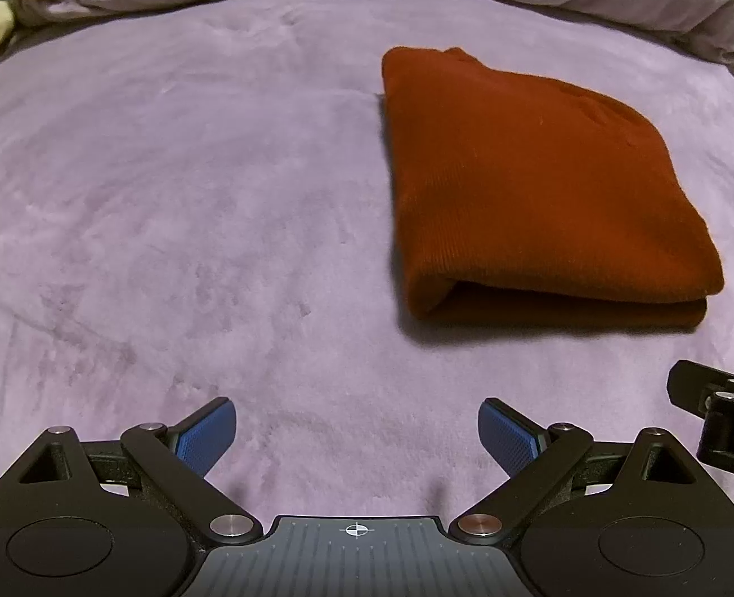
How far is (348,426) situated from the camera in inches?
7.54

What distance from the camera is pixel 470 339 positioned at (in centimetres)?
21.4

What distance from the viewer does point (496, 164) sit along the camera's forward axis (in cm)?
21.3

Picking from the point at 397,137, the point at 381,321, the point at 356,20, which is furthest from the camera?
the point at 356,20

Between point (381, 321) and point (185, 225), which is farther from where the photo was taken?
point (185, 225)

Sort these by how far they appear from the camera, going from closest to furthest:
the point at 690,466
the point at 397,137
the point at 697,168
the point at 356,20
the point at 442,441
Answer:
the point at 690,466 → the point at 442,441 → the point at 397,137 → the point at 697,168 → the point at 356,20

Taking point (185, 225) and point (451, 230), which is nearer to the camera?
point (451, 230)

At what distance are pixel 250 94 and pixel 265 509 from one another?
35.4 centimetres

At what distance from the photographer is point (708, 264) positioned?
0.208 m

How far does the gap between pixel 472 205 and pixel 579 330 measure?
9.5 centimetres

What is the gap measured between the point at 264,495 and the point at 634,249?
23.7cm

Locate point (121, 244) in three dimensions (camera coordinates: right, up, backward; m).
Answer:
(-0.174, 0.039, -0.261)

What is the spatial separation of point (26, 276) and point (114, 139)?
16.1 centimetres

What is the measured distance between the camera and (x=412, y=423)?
7.55 inches

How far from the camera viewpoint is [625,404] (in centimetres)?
19.3

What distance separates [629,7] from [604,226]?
60.9cm

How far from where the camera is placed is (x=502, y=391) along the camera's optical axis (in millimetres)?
199

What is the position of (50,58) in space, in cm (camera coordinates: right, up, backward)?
(-54.2, 41.6, -47.9)

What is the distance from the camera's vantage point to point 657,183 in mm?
229

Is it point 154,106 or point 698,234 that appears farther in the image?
point 154,106

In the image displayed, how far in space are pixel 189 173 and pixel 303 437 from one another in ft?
0.728

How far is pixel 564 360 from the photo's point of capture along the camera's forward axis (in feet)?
0.679

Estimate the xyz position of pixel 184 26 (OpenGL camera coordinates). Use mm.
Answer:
(-264, 401, -480)
